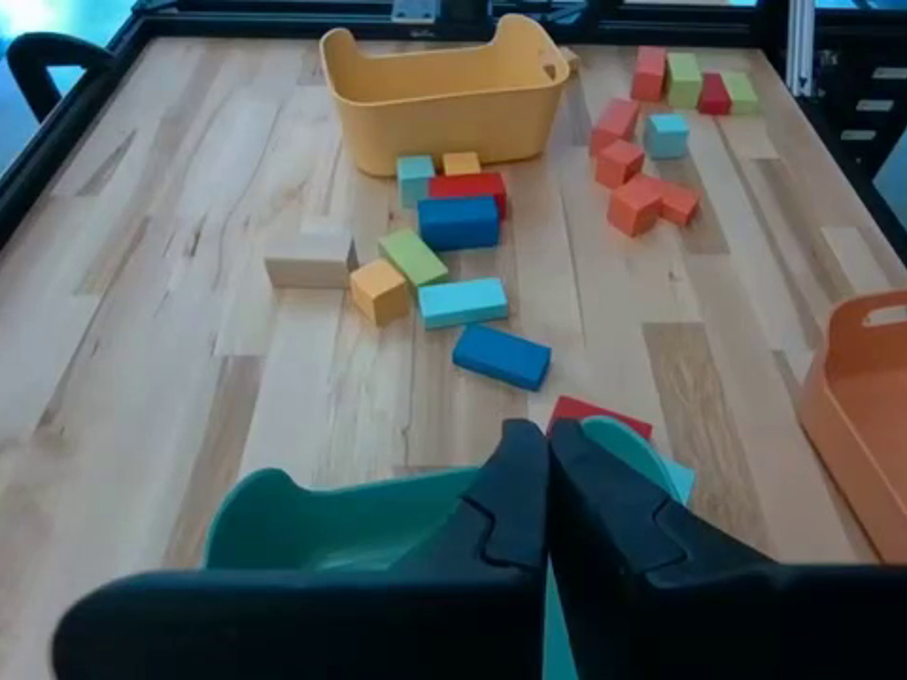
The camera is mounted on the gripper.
If fog creeps into the image from the bottom edge, which of the blue block at (492,352) or the red block at (446,186) is swallowed first? Answer: The blue block
In a left-right mirrored copy of the photo, which side of the orange cube at (635,204) is the green block at (409,254) on, right or left? Answer: Right
If the image were flipped so that left becomes right, which side of the orange cube at (635,204) would the green block at (409,254) be on, left or right? Answer: Right
